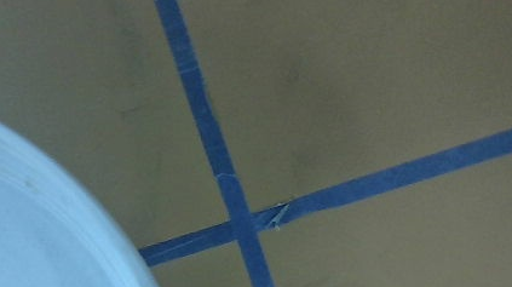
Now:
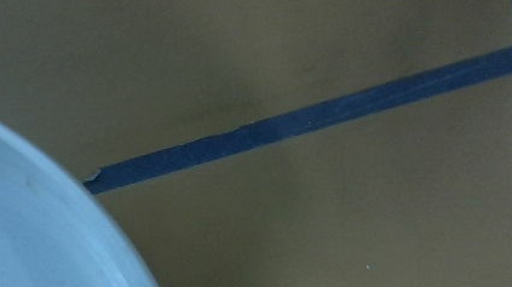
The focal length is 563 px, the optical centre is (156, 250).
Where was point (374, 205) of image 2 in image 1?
out of view
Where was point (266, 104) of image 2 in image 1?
hidden
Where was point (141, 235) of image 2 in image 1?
out of view
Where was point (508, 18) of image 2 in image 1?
[216, 200]
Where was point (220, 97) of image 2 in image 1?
hidden
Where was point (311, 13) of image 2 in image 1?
hidden
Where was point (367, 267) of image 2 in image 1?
out of view
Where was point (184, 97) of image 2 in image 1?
out of view
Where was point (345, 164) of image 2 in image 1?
out of view
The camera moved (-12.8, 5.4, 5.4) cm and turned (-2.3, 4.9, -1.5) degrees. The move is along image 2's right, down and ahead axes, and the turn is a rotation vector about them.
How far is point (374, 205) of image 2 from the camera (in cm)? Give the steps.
In image 1: out of view, so can't triangulate
Depth ≈ 22.9 cm
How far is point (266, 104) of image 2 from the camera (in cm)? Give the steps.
In image 1: hidden, so can't triangulate
Depth ≈ 22.5 cm
